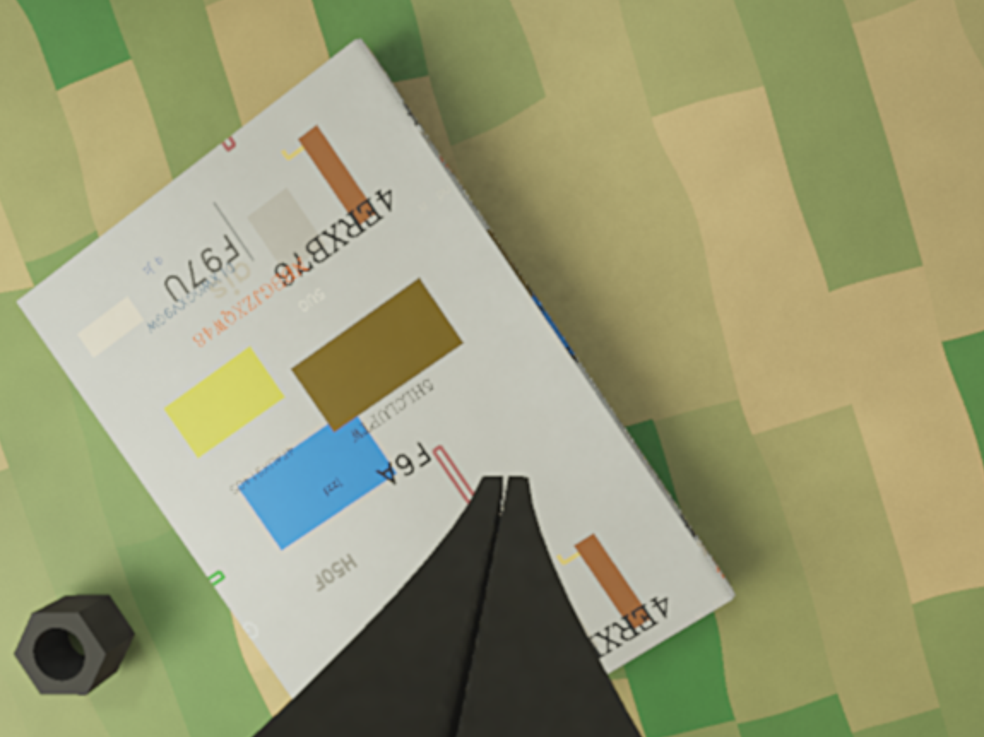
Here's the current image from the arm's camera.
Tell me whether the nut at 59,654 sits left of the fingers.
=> Yes.
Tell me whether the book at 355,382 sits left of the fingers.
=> Yes.
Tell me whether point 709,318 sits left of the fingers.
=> No.
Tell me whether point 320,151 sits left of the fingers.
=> Yes.
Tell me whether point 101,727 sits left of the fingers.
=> Yes.
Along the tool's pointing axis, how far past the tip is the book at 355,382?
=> Close to 41 millimeters.
